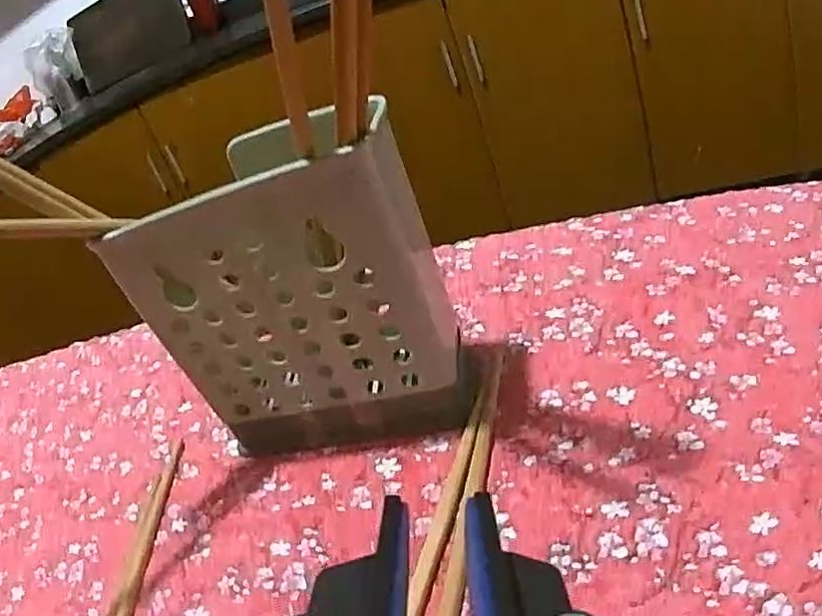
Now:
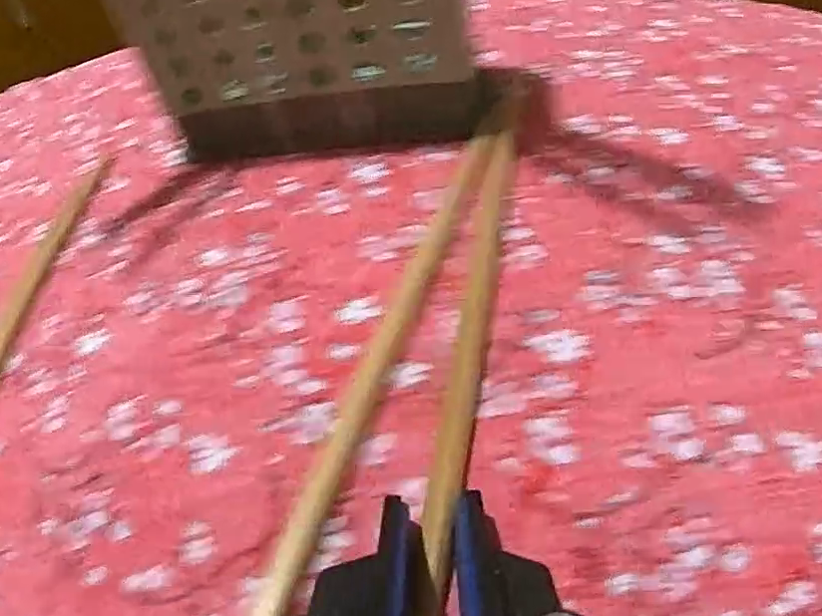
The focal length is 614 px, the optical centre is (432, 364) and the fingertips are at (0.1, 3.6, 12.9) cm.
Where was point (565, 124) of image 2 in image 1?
[537, 400]
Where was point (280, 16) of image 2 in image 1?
[298, 354]
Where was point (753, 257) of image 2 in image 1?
[684, 508]
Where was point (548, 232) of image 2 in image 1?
[520, 514]
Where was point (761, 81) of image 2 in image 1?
[708, 304]
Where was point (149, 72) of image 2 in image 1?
[202, 389]
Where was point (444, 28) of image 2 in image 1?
[423, 351]
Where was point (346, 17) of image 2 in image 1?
[348, 352]
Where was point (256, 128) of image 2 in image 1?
[295, 431]
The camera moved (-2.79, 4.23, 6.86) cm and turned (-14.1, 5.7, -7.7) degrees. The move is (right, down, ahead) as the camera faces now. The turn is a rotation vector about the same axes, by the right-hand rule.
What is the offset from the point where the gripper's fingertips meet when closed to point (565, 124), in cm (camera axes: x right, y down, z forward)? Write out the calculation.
Same point in image 1: (537, 400)
Lens distortion: too large to triangulate
Depth by eye ≈ 21.7 cm
Right of the camera ≈ 5.0 cm
Down from the camera ≈ -9.2 cm
From the fingertips = (right, down, depth) − fingertips = (5.0, -9.2, 21.7) − (0.1, 3.6, 12.9) = (4.9, -12.8, 8.8) cm
Between the fingers? no
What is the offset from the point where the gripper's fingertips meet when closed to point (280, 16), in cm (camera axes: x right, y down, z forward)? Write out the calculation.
Same point in image 1: (298, 354)
Lens distortion: too large to triangulate
Depth by eye ≈ 18.2 cm
Right of the camera ≈ -5.2 cm
Down from the camera ≈ -12.0 cm
From the fingertips = (right, down, depth) − fingertips = (-5.2, -12.0, 18.2) − (0.1, 3.6, 12.9) = (-5.3, -15.6, 5.3) cm
Between the fingers? no
